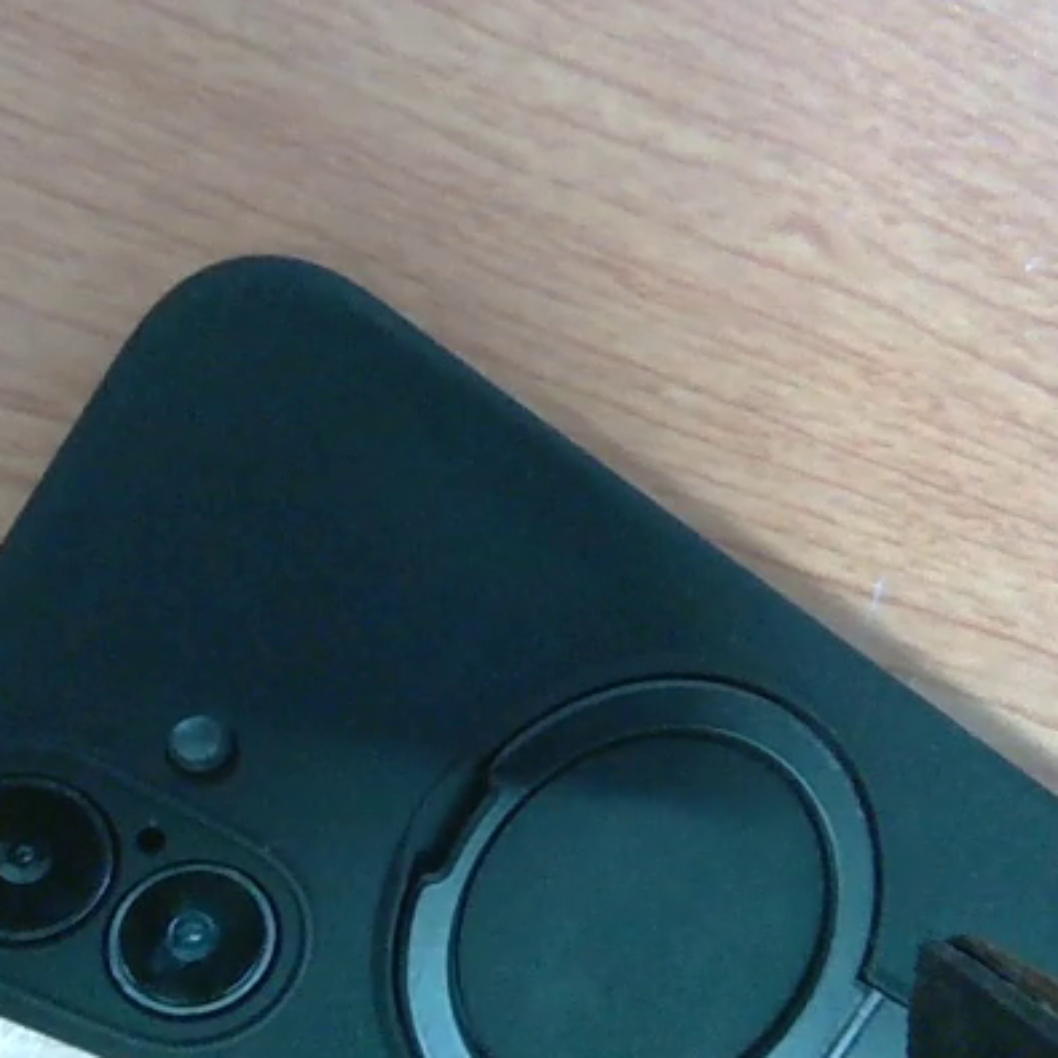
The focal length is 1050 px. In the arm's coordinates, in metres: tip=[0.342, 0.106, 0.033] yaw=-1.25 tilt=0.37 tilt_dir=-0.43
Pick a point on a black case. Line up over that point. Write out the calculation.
Black case: pixel (301, 537)
Going straight down, the gripper lands at: (383, 962)
Gap right in the picture ≈ -0.007 m
Gap up in the picture ≈ 0.042 m
Picture right, in the arm's axes = (cos(yaw), sin(yaw)) = (cos(-1.25), sin(-1.25)) = (0.315, -0.949)
Picture up, in the arm's axes = (-sin(yaw), cos(yaw)) = (0.949, 0.315)
Move = gap right × picture right + gap up × picture up = -0.007 × (0.315, -0.949) + 0.042 × (0.949, 0.315) = (0.038, 0.020) m
New position = tip + move = (0.342, 0.106) + (0.038, 0.020) = (0.380, 0.126) m
Length of the move = √(0.038² + 0.020²) = 0.043 m
Lined up already (within 0.02 m)? 0.043 ≥ 0.02, so no
